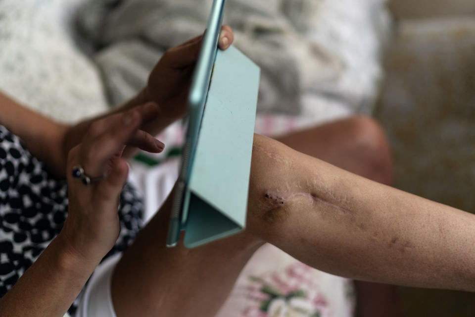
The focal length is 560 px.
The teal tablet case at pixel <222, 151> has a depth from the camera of 25.1 inches.
